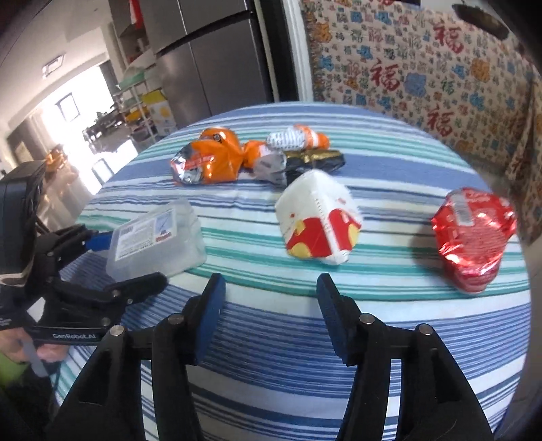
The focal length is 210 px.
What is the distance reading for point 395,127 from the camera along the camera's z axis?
0.284m

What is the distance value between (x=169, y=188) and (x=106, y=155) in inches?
145.77

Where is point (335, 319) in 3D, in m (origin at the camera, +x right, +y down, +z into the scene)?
(0.030, 0.042, 0.083)

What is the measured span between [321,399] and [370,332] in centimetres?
6.6

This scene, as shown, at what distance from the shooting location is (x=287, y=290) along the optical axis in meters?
0.140

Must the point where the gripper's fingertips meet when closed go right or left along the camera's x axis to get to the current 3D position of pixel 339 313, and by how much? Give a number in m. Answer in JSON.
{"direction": "right", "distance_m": 0.029}

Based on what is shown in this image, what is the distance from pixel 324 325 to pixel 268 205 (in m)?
0.120

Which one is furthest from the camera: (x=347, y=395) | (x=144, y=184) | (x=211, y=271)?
(x=144, y=184)

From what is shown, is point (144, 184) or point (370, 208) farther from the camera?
point (144, 184)

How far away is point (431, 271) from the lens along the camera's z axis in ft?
0.410

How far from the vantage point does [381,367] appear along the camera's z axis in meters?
0.048

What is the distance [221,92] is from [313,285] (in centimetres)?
112.4

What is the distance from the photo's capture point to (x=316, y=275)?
144mm

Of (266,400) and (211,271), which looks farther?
(211,271)

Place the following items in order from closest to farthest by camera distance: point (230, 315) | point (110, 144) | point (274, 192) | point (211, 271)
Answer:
point (230, 315) → point (211, 271) → point (274, 192) → point (110, 144)

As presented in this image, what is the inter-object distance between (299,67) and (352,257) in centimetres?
81.0

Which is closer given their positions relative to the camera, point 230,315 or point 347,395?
point 347,395

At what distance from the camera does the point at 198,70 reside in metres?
0.878

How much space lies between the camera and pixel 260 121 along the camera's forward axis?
1.148ft

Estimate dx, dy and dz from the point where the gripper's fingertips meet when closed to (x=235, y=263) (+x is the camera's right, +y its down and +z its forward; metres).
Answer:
(-0.027, -0.006, 0.033)

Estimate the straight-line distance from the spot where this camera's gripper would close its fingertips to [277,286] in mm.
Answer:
17

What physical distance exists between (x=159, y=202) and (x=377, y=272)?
24.6cm

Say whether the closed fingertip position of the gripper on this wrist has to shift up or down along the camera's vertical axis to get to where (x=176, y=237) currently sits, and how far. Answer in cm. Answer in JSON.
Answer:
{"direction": "up", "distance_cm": 2.6}

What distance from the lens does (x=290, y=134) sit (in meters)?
0.204

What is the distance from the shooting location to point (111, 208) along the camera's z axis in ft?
0.835

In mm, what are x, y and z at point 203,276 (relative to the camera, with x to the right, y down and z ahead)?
(-52, 42, 157)

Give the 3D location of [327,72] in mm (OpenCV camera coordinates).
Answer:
(234, -602, 645)
